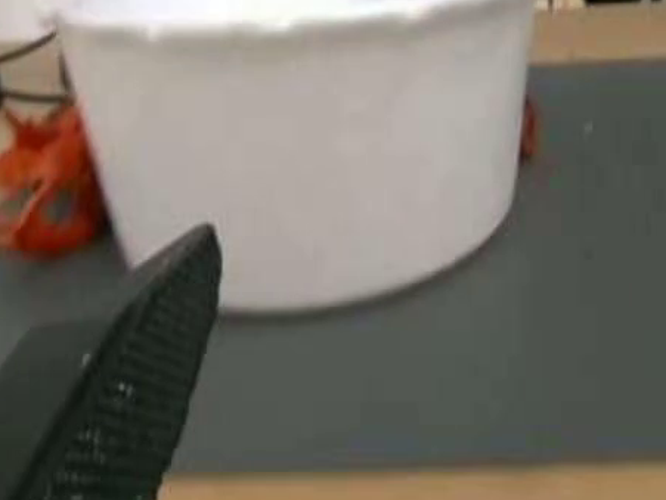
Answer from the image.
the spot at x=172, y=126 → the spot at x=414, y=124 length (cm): 8.4
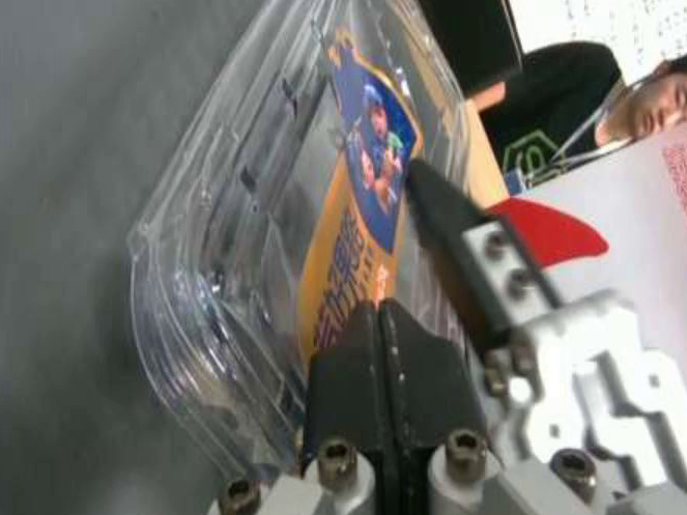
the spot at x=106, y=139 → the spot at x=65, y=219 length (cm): 2.2
